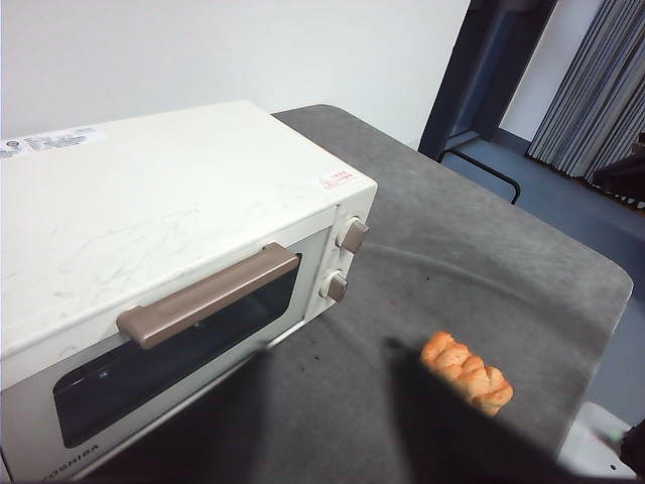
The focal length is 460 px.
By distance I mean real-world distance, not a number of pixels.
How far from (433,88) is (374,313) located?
1.305 metres

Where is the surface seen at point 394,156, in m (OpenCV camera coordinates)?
(0.147, -0.195, 1.041)

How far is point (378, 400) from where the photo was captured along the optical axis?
509 millimetres

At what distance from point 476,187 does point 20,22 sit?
85.1 centimetres

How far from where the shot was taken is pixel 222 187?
15.49 inches

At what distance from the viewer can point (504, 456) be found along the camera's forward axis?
6.9 cm

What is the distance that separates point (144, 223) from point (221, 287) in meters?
0.076

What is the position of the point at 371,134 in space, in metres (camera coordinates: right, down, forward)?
(0.101, -0.263, 1.115)

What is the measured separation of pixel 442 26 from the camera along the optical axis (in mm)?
1477

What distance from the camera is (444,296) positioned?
682 mm

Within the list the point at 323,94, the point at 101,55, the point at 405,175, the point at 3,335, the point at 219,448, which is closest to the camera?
the point at 219,448

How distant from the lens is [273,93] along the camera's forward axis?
103.2 centimetres

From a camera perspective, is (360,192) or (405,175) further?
(405,175)

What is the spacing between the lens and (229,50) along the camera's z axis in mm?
863

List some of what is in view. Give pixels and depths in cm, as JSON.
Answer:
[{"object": "oven", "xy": [172, 212], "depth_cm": 35.0}, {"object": "bread", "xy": [466, 373], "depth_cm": 51.6}]

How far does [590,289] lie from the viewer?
0.791 metres

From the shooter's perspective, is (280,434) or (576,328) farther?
(576,328)

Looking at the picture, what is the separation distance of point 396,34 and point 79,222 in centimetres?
118.9
